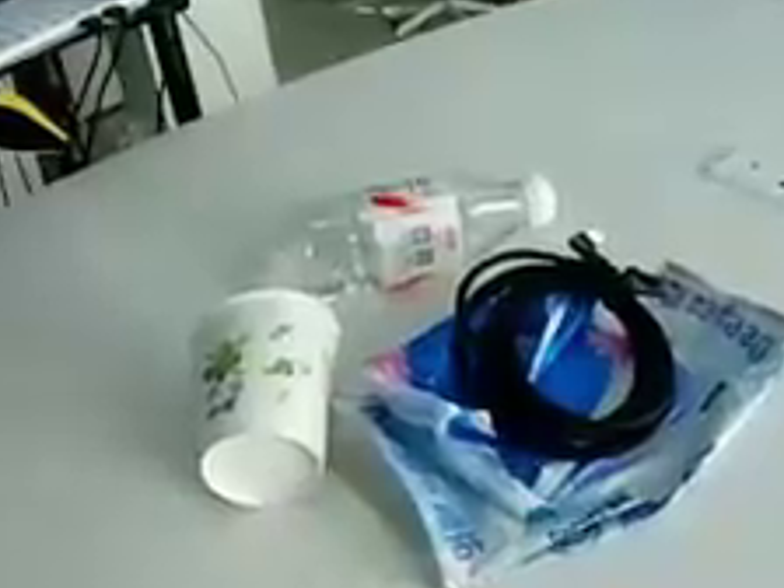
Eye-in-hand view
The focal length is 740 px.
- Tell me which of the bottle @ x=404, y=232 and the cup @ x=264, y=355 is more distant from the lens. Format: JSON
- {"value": "bottle"}
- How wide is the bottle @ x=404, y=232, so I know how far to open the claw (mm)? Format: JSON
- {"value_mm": 54}
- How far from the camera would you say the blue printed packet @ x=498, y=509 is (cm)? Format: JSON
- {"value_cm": 28.0}
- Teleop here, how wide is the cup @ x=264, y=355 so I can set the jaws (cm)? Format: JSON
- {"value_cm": 5.6}
